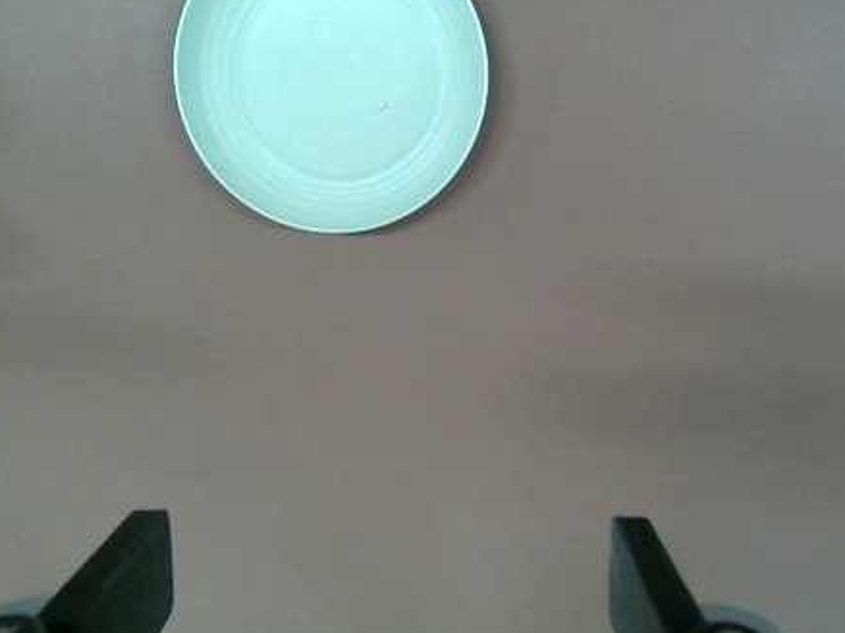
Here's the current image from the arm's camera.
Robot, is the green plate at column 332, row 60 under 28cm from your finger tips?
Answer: no
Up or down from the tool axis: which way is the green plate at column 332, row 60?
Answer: up
